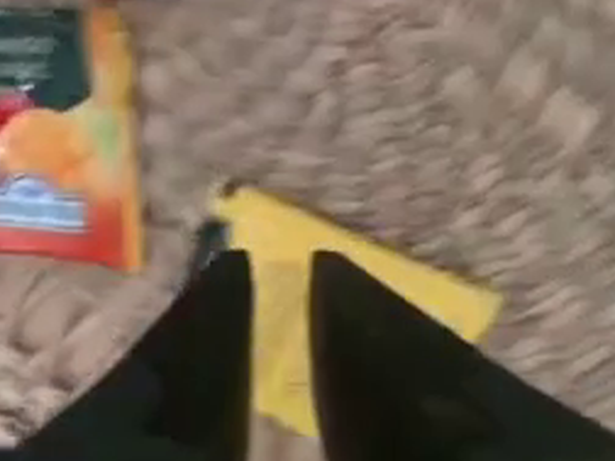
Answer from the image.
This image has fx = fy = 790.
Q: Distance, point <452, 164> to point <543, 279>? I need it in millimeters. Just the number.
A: 35
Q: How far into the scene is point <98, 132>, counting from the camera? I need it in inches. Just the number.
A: 8.0
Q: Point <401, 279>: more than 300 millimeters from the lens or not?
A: No
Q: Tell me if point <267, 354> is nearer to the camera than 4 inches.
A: No
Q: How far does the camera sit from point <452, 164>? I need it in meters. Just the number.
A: 0.192
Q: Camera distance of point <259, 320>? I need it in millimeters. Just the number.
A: 215
